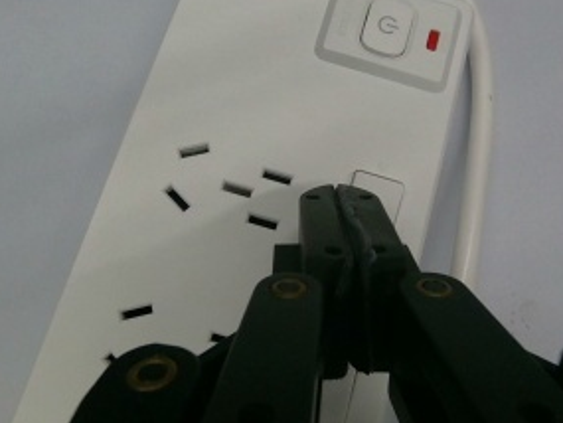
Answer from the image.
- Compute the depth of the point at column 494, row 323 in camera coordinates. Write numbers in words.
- Sixty-three millimetres.
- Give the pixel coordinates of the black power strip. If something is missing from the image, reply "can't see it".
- can't see it
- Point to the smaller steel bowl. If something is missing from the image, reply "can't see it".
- can't see it
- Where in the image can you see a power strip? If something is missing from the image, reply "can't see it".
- column 283, row 131
